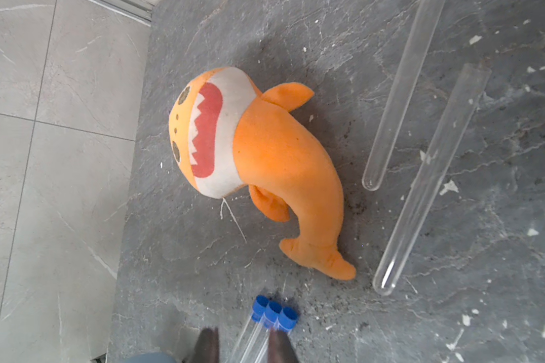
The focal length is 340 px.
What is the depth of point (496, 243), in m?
0.191
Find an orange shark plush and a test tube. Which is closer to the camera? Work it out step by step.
Orange shark plush: pixel (241, 144), depth ≈ 28.2 cm
Test tube: pixel (471, 83), depth ≈ 21.2 cm
Comparison: 21.2 < 28.2
Closer to the camera: test tube
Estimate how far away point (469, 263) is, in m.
0.201
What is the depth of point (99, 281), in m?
0.701
